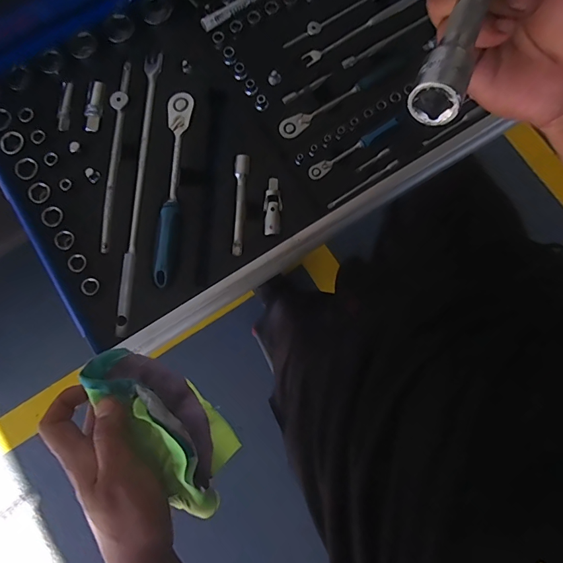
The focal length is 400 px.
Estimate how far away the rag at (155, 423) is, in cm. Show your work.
Opposite edges: (93, 358), (214, 514)
True size ≈ 15.8 cm
Apparent size = sqrt((214 - 93)^2 + (514 - 358)^2) = 197 px
Distance from the camera = focal length * true size / apparent size = 400 * 15.8 / 197 = 32.1 cm
